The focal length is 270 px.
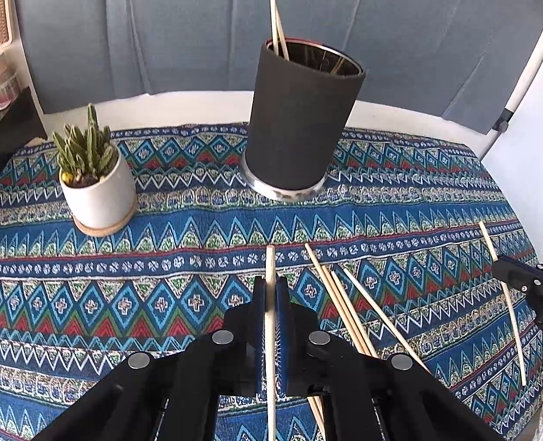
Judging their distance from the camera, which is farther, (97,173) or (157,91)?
(157,91)

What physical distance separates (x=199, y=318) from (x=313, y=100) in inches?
8.67

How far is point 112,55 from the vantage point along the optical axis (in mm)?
324

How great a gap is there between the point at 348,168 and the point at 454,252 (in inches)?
7.95

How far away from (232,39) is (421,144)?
1.328 ft

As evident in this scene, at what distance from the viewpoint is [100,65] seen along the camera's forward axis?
1.084ft

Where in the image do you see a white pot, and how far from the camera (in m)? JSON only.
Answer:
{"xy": [94, 183], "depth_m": 0.211}

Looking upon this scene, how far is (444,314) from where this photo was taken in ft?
0.869

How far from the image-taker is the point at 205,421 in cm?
4.4

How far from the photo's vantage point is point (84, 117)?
1.287 feet

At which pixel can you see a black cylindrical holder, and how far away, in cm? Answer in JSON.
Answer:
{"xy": [299, 118], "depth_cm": 23.8}

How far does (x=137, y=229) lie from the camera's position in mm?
265

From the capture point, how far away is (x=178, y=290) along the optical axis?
233 millimetres

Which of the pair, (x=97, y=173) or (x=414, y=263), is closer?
(x=97, y=173)

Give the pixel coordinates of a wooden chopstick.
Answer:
[269, 353]

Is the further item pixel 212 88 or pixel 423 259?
pixel 212 88

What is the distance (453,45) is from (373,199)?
0.427m

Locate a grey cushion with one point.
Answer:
(269,0)

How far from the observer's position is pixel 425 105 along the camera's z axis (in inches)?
20.65

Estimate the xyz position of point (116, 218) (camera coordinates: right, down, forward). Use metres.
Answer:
(-0.161, -0.002, 0.246)

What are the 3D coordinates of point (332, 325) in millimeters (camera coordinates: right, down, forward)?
(59, 102, 243)
